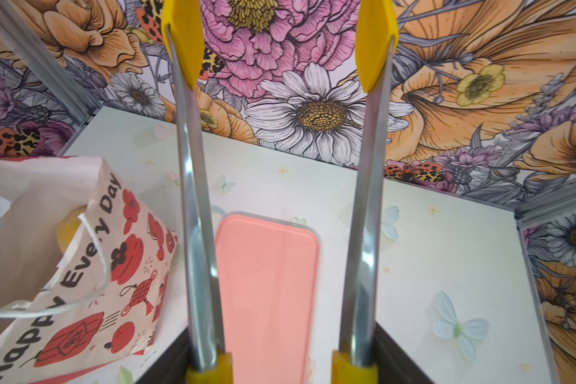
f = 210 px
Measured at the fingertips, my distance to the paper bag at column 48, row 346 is 10 inches.
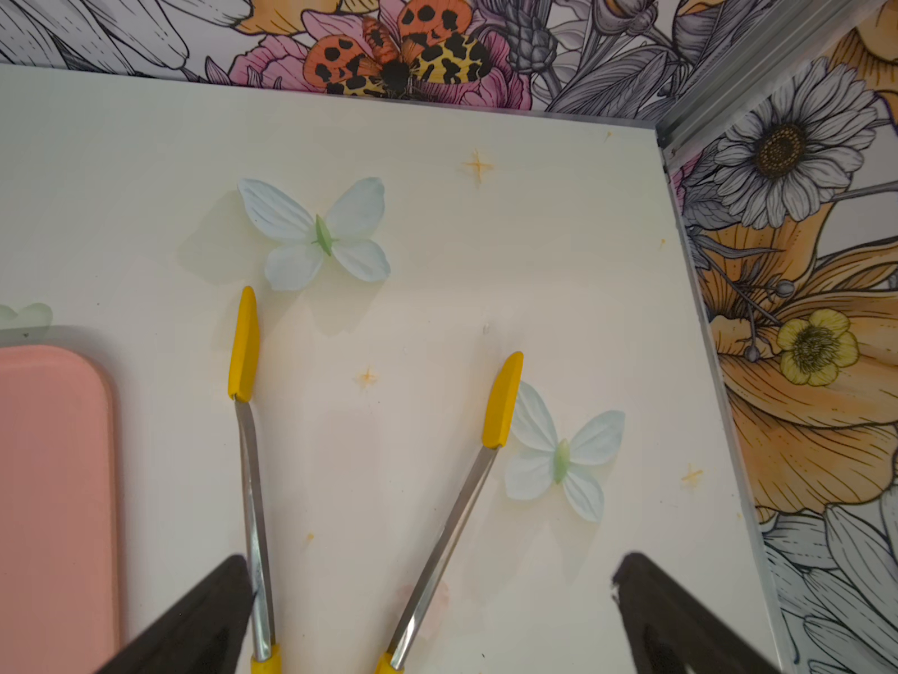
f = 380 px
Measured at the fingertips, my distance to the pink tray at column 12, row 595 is 10 inches.
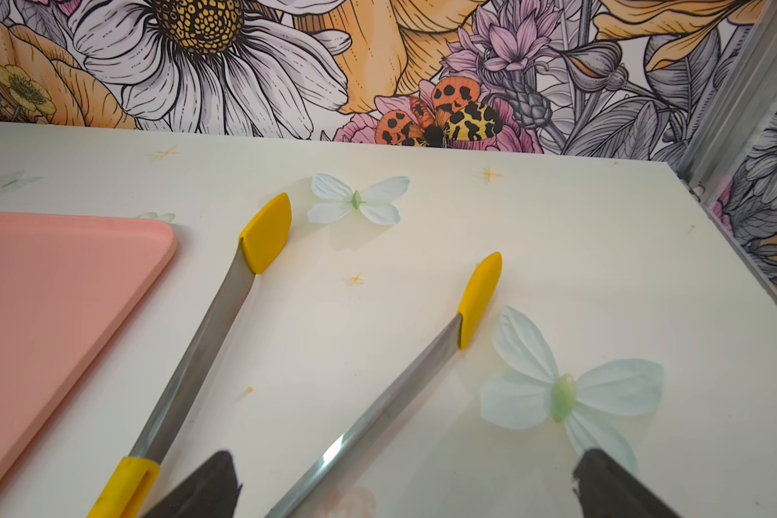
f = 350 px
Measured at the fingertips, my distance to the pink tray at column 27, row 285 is 13 inches.
